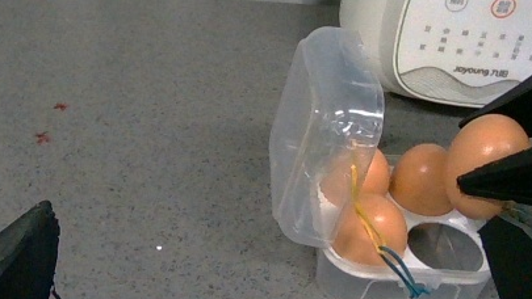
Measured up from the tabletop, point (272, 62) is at 0.00 m.
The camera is 0.24 m above the tabletop.
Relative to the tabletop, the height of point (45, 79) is 0.00 m.
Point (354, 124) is 0.13 m above the tabletop.
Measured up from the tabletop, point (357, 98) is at 0.14 m.
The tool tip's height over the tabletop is 0.17 m.
